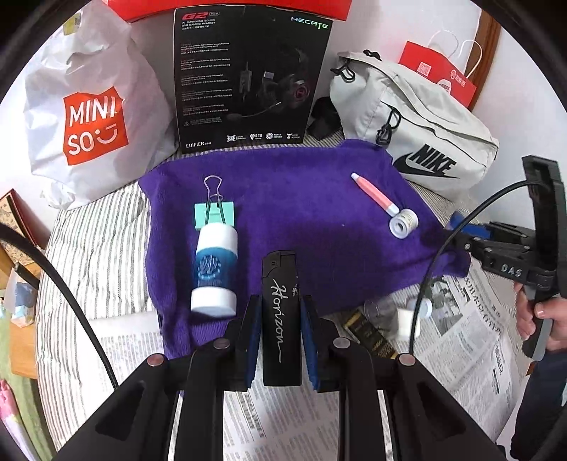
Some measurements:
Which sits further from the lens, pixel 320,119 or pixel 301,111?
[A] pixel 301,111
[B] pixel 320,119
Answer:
B
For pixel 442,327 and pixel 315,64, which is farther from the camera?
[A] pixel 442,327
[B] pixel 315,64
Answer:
B
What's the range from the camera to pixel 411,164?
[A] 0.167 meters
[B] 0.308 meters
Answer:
B
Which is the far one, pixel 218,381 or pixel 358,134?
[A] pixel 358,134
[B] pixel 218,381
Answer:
A
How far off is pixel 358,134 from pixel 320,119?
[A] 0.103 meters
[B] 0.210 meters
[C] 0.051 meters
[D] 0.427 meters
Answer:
A
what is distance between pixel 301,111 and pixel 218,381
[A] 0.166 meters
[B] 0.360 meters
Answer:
B
